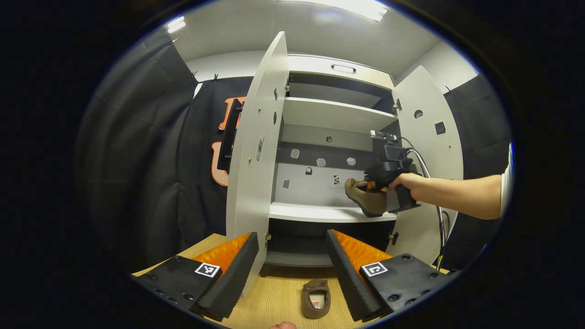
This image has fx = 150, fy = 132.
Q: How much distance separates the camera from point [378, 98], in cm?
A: approx. 59.3 cm
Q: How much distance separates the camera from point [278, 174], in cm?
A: approx. 73.4 cm
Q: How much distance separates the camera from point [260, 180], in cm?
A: approx. 29.8 cm
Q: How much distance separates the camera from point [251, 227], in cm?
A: approx. 25.1 cm
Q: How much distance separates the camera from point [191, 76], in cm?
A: approx. 75.2 cm
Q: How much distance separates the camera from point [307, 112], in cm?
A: approx. 60.1 cm
